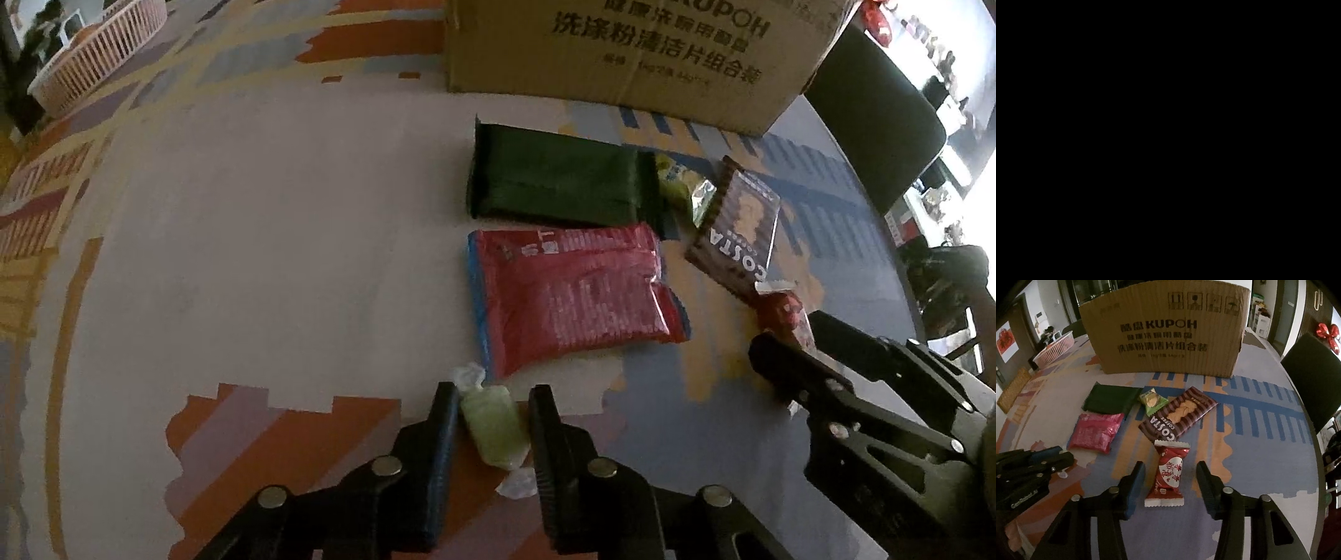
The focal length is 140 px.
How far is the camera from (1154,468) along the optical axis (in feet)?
0.425

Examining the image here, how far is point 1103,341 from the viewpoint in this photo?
6.65 inches

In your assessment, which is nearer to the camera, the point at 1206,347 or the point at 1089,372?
the point at 1206,347

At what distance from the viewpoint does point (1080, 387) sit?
22.7cm

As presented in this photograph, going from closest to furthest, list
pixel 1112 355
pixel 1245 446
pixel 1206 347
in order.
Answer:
pixel 1245 446, pixel 1206 347, pixel 1112 355

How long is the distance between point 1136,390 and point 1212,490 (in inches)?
6.08

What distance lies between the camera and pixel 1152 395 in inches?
6.55

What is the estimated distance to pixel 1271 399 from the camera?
16.9 centimetres

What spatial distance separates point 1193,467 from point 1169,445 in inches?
1.30

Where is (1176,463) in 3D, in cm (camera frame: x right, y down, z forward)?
(0.7, 3.8, 11.2)

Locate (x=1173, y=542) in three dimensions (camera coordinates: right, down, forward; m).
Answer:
(0.004, 0.111, 0.085)

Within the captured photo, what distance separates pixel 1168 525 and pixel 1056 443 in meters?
0.196

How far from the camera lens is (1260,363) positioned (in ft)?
0.758

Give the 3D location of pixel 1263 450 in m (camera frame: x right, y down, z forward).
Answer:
(0.112, 0.034, 0.127)

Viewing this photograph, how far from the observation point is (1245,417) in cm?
15.5

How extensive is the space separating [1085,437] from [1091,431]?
0.42 inches

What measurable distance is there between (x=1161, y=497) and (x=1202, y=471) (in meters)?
0.041

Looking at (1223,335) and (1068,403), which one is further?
(1068,403)

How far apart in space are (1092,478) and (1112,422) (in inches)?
2.74

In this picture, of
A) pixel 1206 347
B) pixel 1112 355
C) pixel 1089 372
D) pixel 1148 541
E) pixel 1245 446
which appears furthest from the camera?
pixel 1089 372

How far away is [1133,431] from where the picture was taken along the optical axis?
15.7cm

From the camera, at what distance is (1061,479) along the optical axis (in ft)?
0.408
